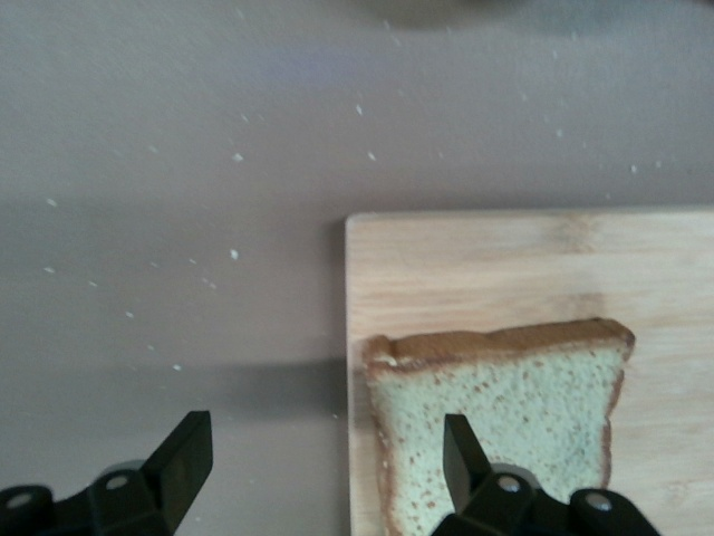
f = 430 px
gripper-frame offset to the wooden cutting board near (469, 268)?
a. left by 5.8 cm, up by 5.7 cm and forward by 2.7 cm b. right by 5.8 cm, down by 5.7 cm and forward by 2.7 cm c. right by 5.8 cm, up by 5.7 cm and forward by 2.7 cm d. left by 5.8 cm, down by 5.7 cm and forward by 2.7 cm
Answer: c
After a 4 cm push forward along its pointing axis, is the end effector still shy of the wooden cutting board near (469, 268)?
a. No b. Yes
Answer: a
